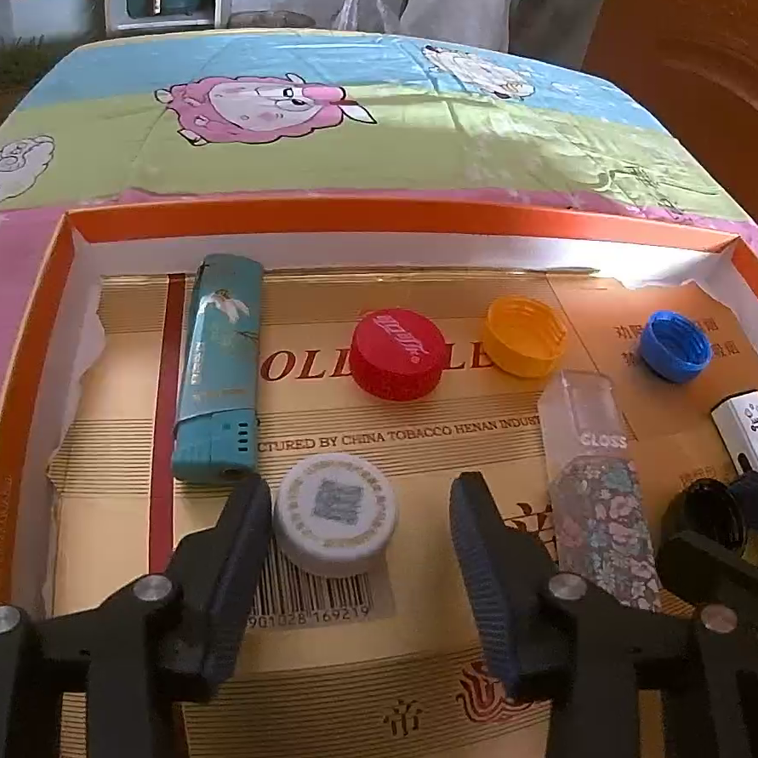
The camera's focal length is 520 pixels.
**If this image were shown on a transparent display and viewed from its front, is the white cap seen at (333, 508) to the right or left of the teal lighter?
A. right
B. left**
A

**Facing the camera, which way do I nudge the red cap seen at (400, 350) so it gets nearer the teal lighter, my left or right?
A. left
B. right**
B

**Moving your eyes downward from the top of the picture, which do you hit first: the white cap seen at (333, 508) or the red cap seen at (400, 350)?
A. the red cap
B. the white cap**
A

